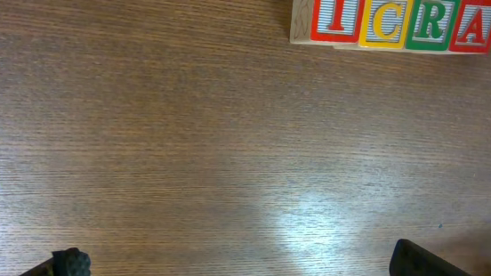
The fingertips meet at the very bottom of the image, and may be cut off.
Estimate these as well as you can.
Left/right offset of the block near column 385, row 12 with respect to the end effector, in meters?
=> right by 0.088m
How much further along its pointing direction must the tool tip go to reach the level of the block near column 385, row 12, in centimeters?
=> 11.1cm
